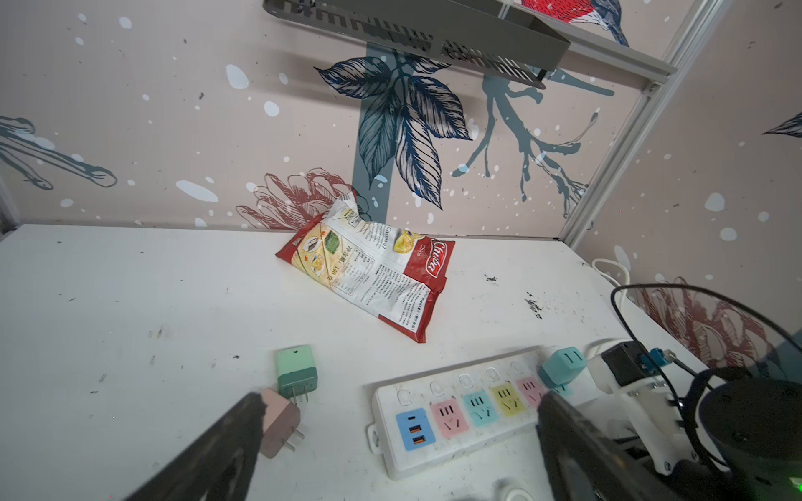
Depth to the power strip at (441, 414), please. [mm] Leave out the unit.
309

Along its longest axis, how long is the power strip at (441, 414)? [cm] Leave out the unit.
23.3

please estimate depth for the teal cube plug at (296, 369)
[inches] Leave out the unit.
12.5

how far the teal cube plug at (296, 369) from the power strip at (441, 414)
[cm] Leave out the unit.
16.7

